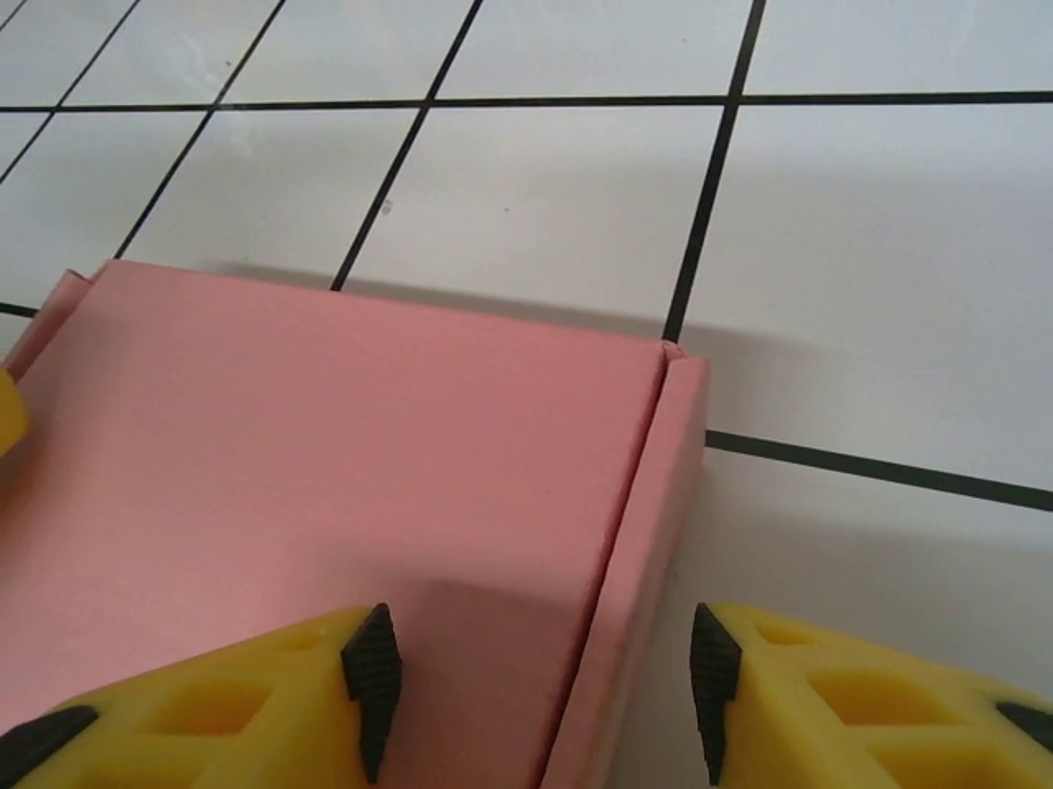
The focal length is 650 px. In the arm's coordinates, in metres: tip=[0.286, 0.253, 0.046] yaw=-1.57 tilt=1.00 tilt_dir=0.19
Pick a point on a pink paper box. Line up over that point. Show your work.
Pink paper box: at (254, 456)
Going straight down, the gripper lands at: (540, 641)
Offset right in the image ≈ -0.054 m
Offset up in the image ≈ 0.036 m
Image right, in the arm's axes = (cos(yaw), sin(yaw)) = (cos(-1.57), sin(-1.57)) = (0.001, -1.000)
Image up, in the arm's axes = (-sin(yaw), cos(yaw)) = (1.000, 0.001)
Move = offset right × image right + offset up × image up = -0.054 × (0.001, -1.000) + 0.036 × (1.000, 0.001) = (0.036, 0.054) m
Goal = tip + move = (0.286, 0.253) + (0.036, 0.054) = (0.322, 0.307) m
Distance to move = √(0.036² + 0.054²) = 0.065 m
Lined up before the move (within 0.02 m)? 0.065 ≥ 0.02, so no
